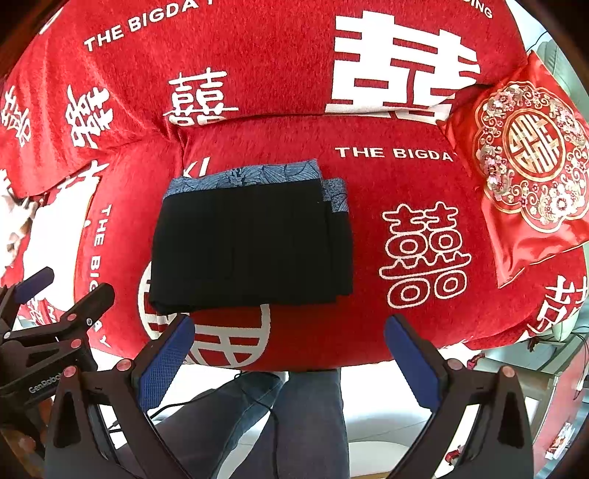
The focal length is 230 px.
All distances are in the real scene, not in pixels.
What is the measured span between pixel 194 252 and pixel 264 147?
0.259m

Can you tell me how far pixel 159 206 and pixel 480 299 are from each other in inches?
27.02

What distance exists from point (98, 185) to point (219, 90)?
420mm

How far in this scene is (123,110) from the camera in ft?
1.130

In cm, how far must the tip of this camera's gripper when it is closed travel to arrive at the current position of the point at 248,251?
17.1

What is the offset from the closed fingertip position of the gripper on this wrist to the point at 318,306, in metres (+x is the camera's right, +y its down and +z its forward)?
(0.045, 0.047, 0.209)

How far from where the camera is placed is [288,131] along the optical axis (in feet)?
1.407

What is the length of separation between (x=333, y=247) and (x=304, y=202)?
0.069m

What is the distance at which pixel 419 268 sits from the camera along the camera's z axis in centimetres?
33.2

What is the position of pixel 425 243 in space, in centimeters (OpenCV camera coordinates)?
(23.5, -1.3, 33.8)

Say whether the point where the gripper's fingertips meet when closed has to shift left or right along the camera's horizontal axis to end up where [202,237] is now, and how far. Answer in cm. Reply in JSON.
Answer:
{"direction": "left", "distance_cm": 12.1}

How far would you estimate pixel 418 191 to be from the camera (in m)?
0.364

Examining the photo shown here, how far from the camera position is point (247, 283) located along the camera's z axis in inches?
11.01

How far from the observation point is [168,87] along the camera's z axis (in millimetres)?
358

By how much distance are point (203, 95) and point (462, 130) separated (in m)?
0.592

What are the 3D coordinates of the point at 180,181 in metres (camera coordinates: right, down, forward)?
(-0.180, -0.115, 0.332)

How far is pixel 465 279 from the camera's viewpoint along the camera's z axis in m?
0.320

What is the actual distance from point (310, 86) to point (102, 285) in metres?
0.465

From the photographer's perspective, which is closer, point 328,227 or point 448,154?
point 328,227

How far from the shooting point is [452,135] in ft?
1.266

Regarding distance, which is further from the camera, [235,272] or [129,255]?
[129,255]

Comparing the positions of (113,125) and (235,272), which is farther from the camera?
(113,125)

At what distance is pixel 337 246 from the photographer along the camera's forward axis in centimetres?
29.4

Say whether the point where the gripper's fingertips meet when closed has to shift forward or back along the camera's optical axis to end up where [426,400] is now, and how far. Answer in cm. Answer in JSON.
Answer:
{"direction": "back", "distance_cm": 6.6}

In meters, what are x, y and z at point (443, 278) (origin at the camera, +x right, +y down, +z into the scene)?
(0.270, 0.048, 0.325)
